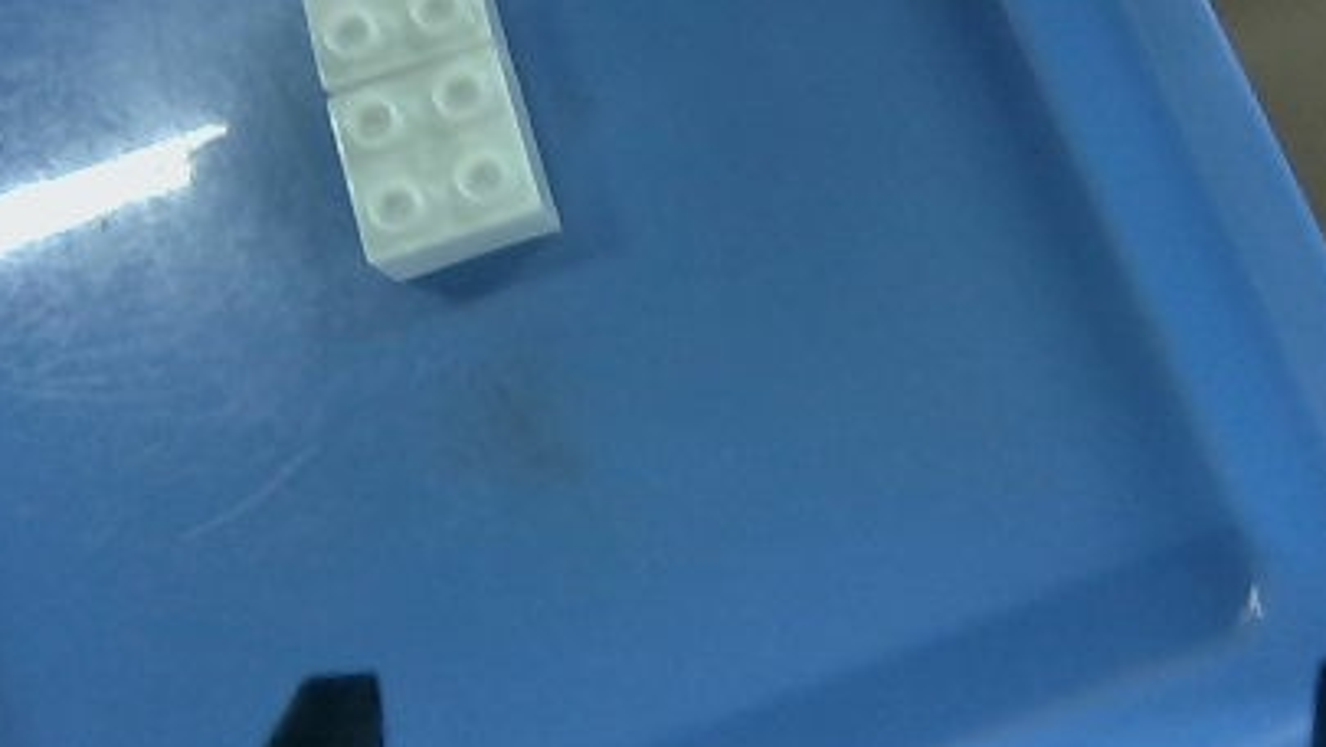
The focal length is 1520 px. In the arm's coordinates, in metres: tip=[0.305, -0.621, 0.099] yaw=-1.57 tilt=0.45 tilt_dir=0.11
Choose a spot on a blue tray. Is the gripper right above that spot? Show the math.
Blue tray: pixel (856, 538)
Where the gripper would land: (838, 693)
Gap right in the picture ≈ 0.004 m
Gap up in the picture ≈ 0.025 m
Picture right, in the arm's axes = (cos(yaw), sin(yaw)) = (cos(-1.57), sin(-1.57)) = (0.001, -1.000)
Picture up, in the arm's axes = (-sin(yaw), cos(yaw)) = (1.000, 0.001)
Move = gap right × picture right + gap up × picture up = 0.004 × (0.001, -1.000) + 0.025 × (1.000, 0.001) = (0.025, -0.004) m
Goal = tip + move = (0.305, -0.621) + (0.025, -0.004) = (0.330, -0.625) m
Distance to move = √(0.025² + (-0.004)²) = 0.025 m
Lined up (within 0.02 m)? 0.025 ≥ 0.02, so no
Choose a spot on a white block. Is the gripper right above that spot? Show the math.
White block: pixel (410, 54)
Where the gripper would land: (838, 693)
Gap right in the picture ≈ -0.071 m
Gap up in the picture ≈ 0.109 m
Picture right, in the arm's axes = (cos(yaw), sin(yaw)) = (cos(-1.57), sin(-1.57)) = (0.001, -1.000)
Picture up, in the arm's axes = (-sin(yaw), cos(yaw)) = (1.000, 0.001)
Move = gap right × picture right + gap up × picture up = -0.071 × (0.001, -1.000) + 0.109 × (1.000, 0.001) = (0.109, 0.071) m
Goal = tip + move = (0.305, -0.621) + (0.109, 0.071) = (0.414, -0.550) m
Distance to move = √(0.109² + 0.071²) = 0.130 m
Lined up (within 0.02 m)? 0.130 ≥ 0.02, so no
